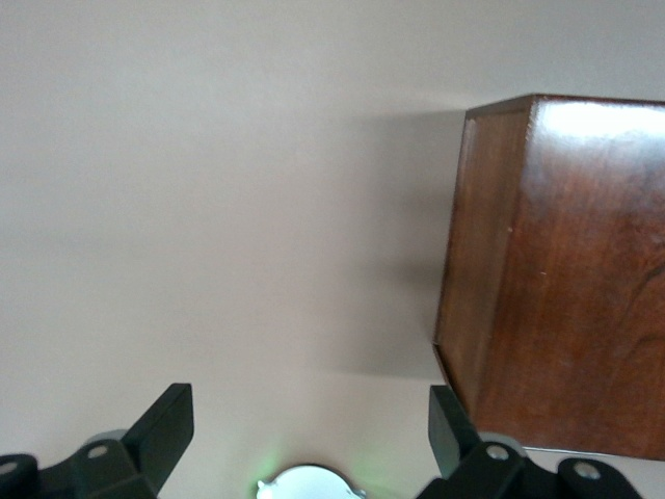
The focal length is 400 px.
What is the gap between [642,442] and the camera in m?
0.404

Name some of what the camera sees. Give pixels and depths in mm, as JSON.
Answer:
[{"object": "box", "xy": [561, 270], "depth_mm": 361}]

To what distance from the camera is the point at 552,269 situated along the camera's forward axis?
0.361m

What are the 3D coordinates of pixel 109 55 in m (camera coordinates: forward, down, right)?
(0.525, -0.261, -0.298)

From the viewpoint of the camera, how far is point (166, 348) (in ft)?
2.107

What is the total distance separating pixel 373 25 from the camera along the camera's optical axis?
19.71 inches

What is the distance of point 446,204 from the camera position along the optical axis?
1.828 ft

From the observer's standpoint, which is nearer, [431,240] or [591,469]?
[591,469]

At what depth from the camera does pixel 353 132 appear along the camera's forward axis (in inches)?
21.15

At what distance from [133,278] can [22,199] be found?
19.3 centimetres

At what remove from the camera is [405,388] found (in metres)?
0.641

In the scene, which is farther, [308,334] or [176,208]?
[308,334]

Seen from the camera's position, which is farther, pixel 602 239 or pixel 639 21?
pixel 639 21

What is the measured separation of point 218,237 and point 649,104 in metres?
0.509

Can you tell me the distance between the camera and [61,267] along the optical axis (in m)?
0.612

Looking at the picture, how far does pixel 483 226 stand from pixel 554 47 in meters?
0.267

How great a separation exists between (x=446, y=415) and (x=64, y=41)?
646 mm

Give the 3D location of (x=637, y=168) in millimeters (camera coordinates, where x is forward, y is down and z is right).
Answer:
(334, -71, 253)
